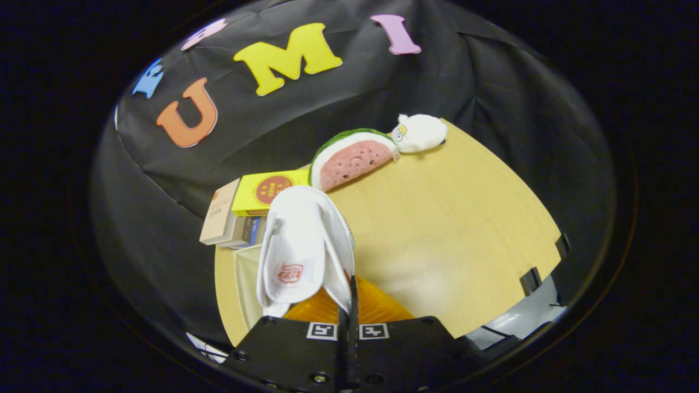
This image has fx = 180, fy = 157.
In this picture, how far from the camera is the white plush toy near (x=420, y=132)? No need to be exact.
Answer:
49 cm.
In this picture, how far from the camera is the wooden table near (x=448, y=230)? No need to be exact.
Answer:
38 cm.
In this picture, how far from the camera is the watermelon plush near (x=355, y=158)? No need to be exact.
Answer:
49 cm.
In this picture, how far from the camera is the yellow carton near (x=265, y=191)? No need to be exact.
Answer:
51 cm.
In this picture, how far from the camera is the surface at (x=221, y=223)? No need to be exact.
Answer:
44 cm.
